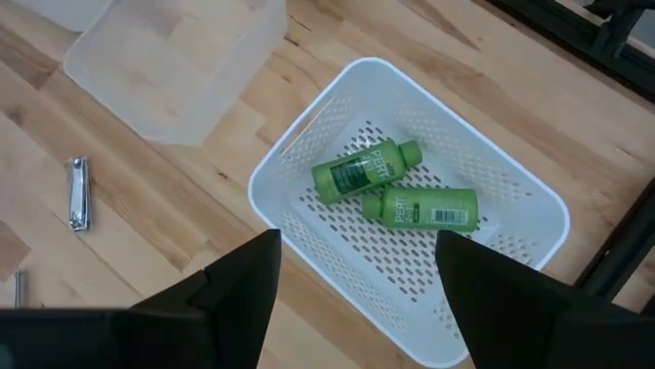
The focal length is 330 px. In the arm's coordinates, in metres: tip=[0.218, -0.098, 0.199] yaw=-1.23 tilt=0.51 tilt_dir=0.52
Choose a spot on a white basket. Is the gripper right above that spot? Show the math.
White basket: at (374, 260)
Going straight down, the gripper lands at: (360, 236)
Error right in the image ≈ 0.012 m
Error up in the image ≈ -0.022 m
Image right, in the arm's axes = (cos(yaw), sin(yaw)) = (cos(-1.23), sin(-1.23)) = (0.334, -0.942)
Image up, in the arm's axes = (-sin(yaw), cos(yaw)) = (0.942, 0.334)
Move = error right × image right + error up × image up = 0.012 × (0.334, -0.942) + (-0.022) × (0.942, 0.334) = (-0.017, -0.019) m
New position = tip + move = (0.218, -0.098) + (-0.017, -0.019) = (0.201, -0.117) m
Length of the move = √((-0.017)² + (-0.019)²) = 0.025 m
Lined up (within 0.02 m)? 0.025 ≥ 0.02, so no
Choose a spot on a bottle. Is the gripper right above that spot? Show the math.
Bottle: at (376, 165)
Going straight down, the gripper lands at: (360, 236)
Error right in the image ≈ 0.014 m
Error up in the image ≈ 0.062 m
Image right, in the arm's axes = (cos(yaw), sin(yaw)) = (cos(-1.23), sin(-1.23)) = (0.334, -0.942)
Image up, in the arm's axes = (-sin(yaw), cos(yaw)) = (0.942, 0.334)
Move = error right × image right + error up × image up = 0.014 × (0.334, -0.942) + 0.062 × (0.942, 0.334) = (0.063, 0.008) m
New position = tip + move = (0.218, -0.098) + (0.063, 0.008) = (0.281, -0.090) m
Length of the move = √(0.063² + 0.008²) = 0.064 m
Lined up (within 0.02 m)? 0.064 ≥ 0.02, so no
